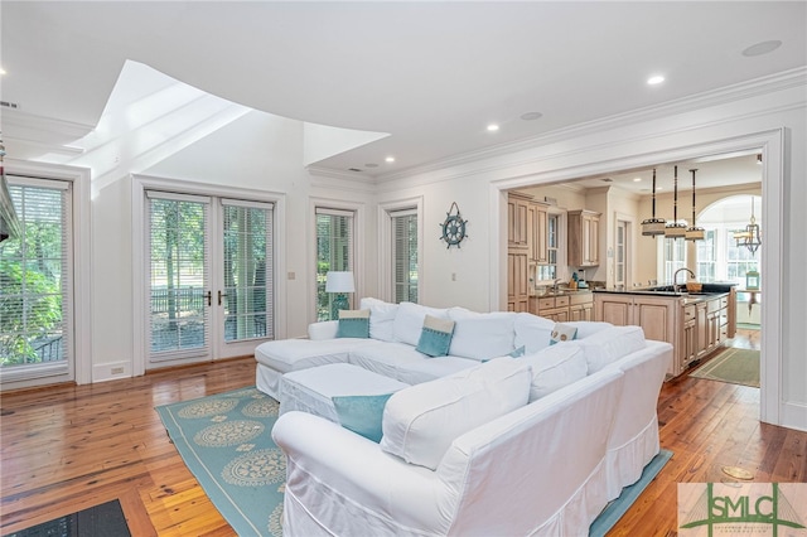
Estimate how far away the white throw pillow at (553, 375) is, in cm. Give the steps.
Edges: (529, 394), (587, 366)
True size ~ 30.8 cm
Apparent size = sqrt((587 - 529)**2 + (394 - 366)**2) = 64 px
Focal length ~ 410 px
Depth = focal length * true size / apparent size = 410 * 30.8 / 64 = 197.3 cm
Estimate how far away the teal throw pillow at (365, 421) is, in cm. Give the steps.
Edges: (332, 397), (390, 397)
True size ~ 24.1 cm
Apparent size = 390 - 332 = 58 px
Depth = focal length * true size / apparent size = 410 * 24.1 / 58 = 170.4 cm
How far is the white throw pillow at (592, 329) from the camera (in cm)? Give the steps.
Edges: (565, 324), (615, 326)
True size ~ 37.9 cm
Apparent size = sqrt((615 - 565)**2 + (326 - 324)**2) = 50 px
Depth = focal length * true size / apparent size = 410 * 37.9 / 50 = 310.8 cm
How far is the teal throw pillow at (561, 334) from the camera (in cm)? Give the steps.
Edges: (550, 334), (576, 334)
True size ~ 19.8 cm
Apparent size = 576 - 550 = 26 px
Depth = focal length * true size / apparent size = 410 * 19.8 / 26 = 312.2 cm
